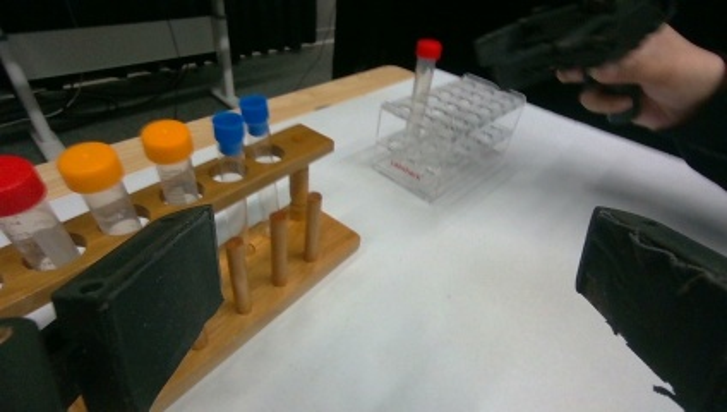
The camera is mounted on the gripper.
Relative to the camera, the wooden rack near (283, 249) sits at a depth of 22.7 centimetres.
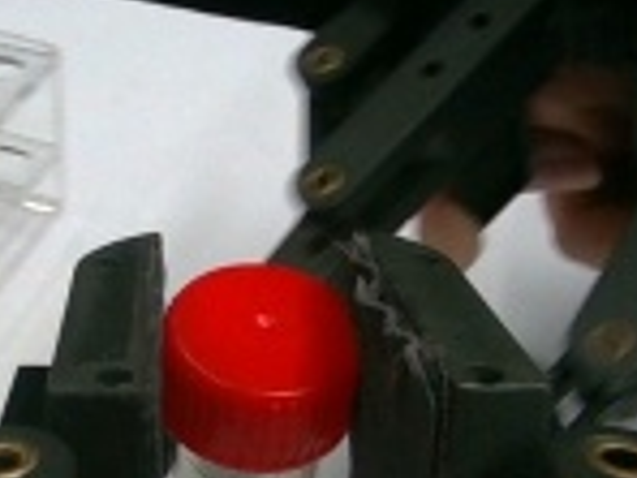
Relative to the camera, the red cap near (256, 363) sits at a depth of 9.3 centimetres.
